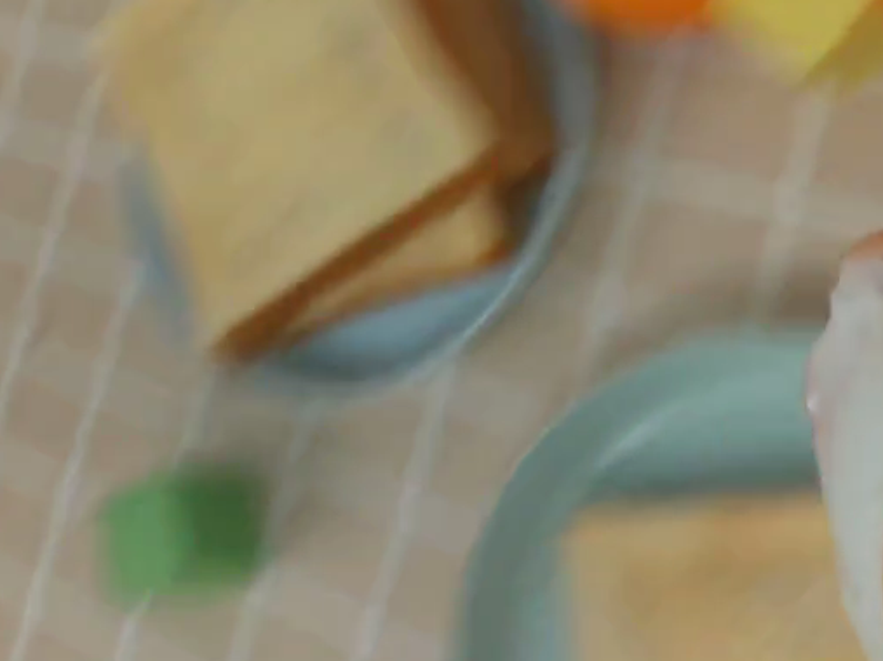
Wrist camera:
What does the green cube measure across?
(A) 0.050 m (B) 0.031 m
(A) 0.050 m
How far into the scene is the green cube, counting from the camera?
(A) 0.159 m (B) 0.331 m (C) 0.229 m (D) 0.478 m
(D) 0.478 m
